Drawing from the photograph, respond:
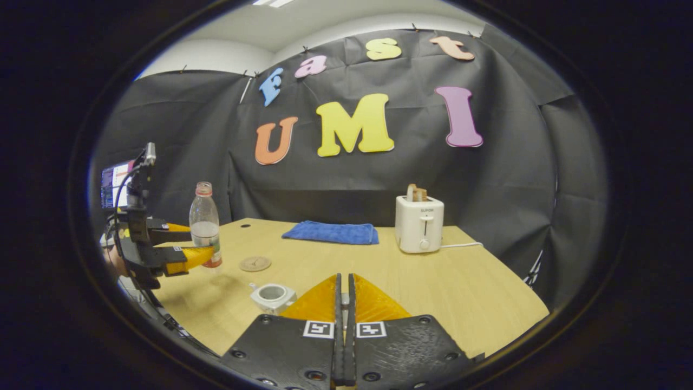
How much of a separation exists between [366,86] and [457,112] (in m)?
0.439

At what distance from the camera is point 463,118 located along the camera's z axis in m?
0.487

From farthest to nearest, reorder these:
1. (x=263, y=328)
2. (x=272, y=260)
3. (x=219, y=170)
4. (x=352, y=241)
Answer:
(x=219, y=170) → (x=352, y=241) → (x=272, y=260) → (x=263, y=328)

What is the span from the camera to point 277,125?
0.938 metres

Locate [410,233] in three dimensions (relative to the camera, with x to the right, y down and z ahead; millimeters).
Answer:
(185, 67, 471)

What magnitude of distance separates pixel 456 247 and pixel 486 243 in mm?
289

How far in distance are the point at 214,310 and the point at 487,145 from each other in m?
1.006

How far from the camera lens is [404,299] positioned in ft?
0.930

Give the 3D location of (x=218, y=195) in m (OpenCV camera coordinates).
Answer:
(-0.968, -0.144, 1.120)

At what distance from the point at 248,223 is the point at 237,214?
0.396 m

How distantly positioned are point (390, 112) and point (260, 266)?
2.611 feet

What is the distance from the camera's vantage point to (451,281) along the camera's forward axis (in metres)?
0.314

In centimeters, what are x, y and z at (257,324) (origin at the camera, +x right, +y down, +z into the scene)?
(-4.3, 6.3, 6.3)

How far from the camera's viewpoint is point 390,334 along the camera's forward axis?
0.060m

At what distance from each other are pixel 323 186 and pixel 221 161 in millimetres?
969

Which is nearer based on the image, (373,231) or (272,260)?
(272,260)

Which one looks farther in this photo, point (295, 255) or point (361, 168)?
point (361, 168)

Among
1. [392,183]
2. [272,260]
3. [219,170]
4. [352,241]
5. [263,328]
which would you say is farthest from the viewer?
[219,170]

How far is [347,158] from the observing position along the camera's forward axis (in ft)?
2.514

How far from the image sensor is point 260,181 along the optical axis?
1019 mm

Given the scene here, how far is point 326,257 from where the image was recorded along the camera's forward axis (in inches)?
19.85

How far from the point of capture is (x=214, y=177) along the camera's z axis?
108.1cm

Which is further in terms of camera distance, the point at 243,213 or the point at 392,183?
the point at 243,213
